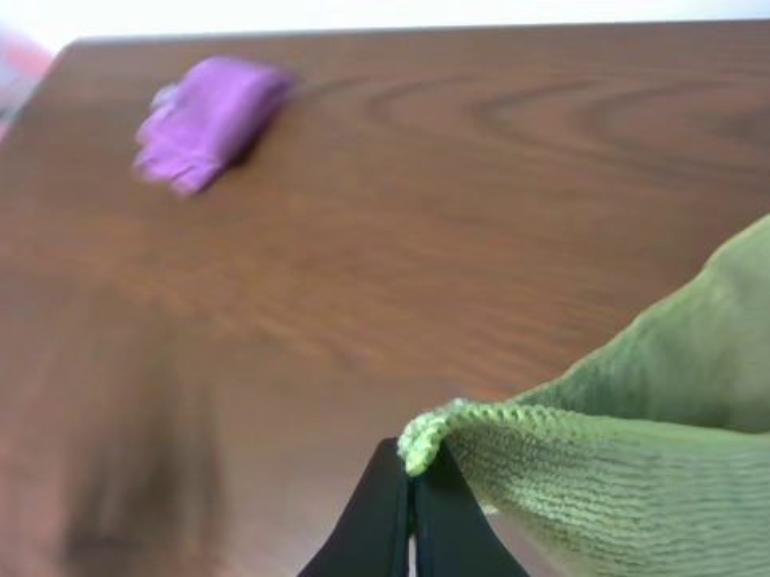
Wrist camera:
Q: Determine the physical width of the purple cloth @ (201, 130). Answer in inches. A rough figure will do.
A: 7 in
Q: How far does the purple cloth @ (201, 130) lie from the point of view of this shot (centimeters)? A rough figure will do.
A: About 53 cm.
